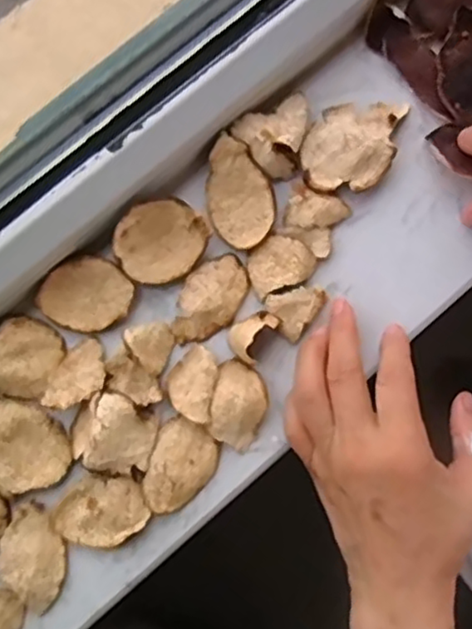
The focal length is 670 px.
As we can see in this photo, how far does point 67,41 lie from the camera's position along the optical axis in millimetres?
426

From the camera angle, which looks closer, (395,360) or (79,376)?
(395,360)

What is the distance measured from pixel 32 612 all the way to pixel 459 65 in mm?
380

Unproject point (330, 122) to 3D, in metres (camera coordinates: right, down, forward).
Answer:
(0.054, -0.109, 0.377)

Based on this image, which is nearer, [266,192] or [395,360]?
[395,360]

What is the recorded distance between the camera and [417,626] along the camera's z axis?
31.3cm

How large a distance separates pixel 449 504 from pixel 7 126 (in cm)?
33.6

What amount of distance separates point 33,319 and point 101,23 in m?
0.185

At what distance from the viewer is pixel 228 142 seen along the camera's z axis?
0.374 meters

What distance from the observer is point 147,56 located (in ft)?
1.153

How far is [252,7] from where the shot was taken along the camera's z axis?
1.176 ft

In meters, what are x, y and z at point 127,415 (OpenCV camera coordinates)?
(-0.056, 0.053, 0.358)

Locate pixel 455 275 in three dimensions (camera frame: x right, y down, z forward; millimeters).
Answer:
(125, -22, 367)

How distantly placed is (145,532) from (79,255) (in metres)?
0.155

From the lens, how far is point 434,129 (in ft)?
1.233

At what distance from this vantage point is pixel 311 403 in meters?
0.334

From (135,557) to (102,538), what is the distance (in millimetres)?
20

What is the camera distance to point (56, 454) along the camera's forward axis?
37.3 cm

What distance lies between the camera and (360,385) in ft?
1.088

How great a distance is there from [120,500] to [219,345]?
0.320 ft
